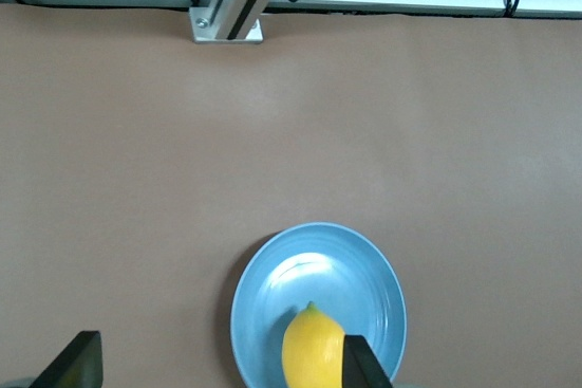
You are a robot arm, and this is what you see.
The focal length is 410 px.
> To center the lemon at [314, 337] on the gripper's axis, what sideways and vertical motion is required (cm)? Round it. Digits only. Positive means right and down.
(7, 8)
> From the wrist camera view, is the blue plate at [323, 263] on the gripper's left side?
no
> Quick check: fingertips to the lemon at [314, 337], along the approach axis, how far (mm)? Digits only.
188
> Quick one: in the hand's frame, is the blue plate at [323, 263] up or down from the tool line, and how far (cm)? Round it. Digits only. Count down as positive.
3
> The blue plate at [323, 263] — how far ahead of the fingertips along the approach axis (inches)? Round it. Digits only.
11
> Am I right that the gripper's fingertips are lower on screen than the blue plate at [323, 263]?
yes
